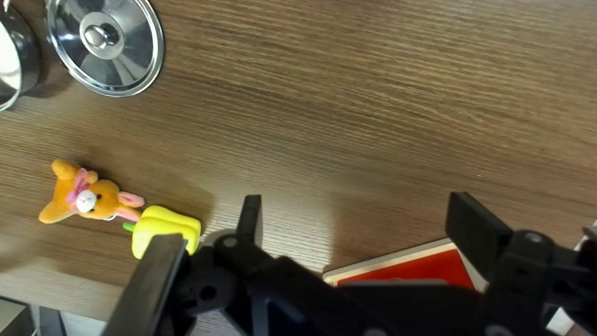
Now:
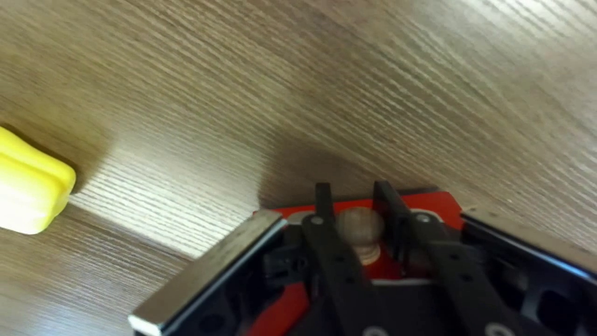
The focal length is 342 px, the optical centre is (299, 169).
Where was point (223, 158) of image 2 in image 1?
[279, 194]
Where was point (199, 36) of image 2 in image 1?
[247, 131]
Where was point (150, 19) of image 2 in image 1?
[220, 130]
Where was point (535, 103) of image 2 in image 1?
[463, 110]
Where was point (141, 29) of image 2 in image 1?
[217, 136]
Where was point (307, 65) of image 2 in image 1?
[309, 129]
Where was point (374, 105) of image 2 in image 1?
[357, 140]
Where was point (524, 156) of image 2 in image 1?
[473, 144]
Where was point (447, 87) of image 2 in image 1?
[398, 117]
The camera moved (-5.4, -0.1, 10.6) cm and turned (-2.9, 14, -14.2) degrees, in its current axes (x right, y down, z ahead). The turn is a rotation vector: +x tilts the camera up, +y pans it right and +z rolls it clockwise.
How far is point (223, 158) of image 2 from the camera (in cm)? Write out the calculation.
Same point in image 1: (279, 194)
Lens distortion: small
Without the rotation = (279, 194) rotated by (2.9, -14, 14.2) degrees = (189, 161)
Disparity in x = 189 - 223 = -34 px
Pixels from centre = 189 - 299 = -110 px
Depth = (focal length × move right - pixels from centre × move ahead) / disparity = (342 × (-5.4) - (-110) × 10.6) / (-34) = (-1846.8 - (-1166)) / (-34) = -680.8 / (-34) = 20.0 cm
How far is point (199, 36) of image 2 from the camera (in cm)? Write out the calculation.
Same point in image 1: (247, 131)
Lens distortion: small
Without the rotation = (247, 131) rotated by (2.9, -14, 14.2) degrees = (171, 87)
Disparity in y = 87 - 36 = 51 px
Pixels from centre = 87 - 169 = -82 px
Depth = (focal length × move down - pixels from centre × move ahead) / disparity = (342 × (-0.1) - (-82) × 10.6) / 51 = (-34.2 - (-869.2)) / 51 = 835 / 51 = 16.4 cm
